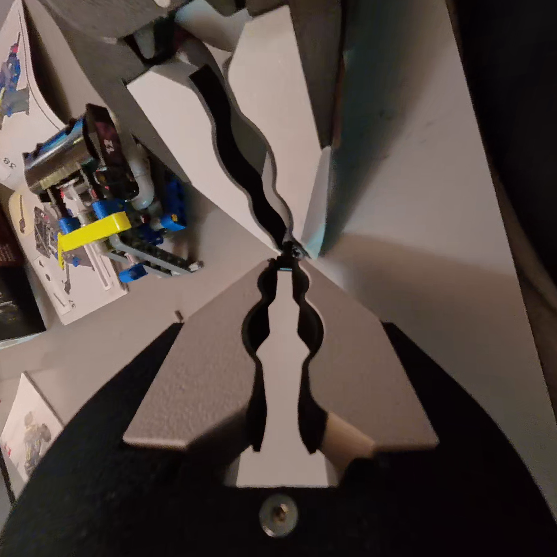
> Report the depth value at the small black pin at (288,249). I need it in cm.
16.1 centimeters
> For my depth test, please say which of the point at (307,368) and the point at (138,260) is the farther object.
The point at (138,260)
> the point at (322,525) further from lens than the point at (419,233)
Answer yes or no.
No
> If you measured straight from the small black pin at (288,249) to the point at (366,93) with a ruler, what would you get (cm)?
8.2 centimeters
